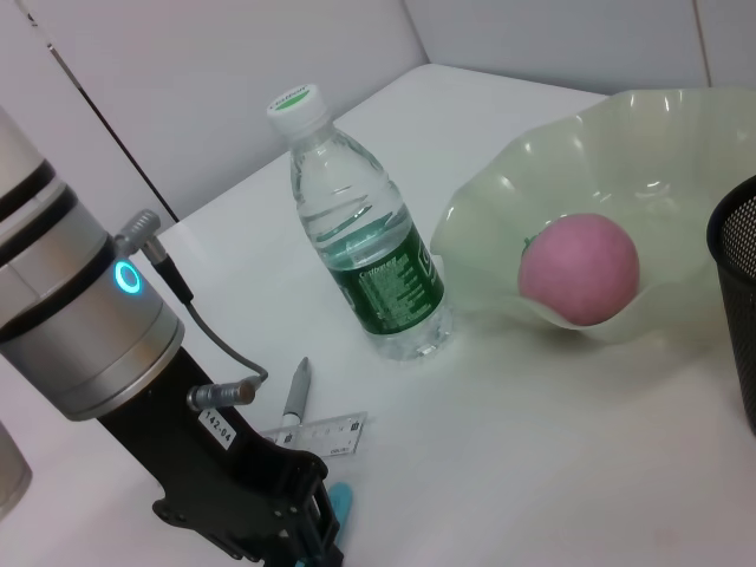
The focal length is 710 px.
Input: The bottle at pixel (364, 240): how long? Don't use digits.
Output: One hundred seventy-nine millimetres.
Input: Say how far the pink peach at pixel (579, 267) is from the bottle at pixel (364, 240). Don't use digits.
Output: One hundred eighteen millimetres.
Input: gripper aperture needed for the bottle at pixel (364, 240)? Don't use digits.
Output: Fifty-nine millimetres.
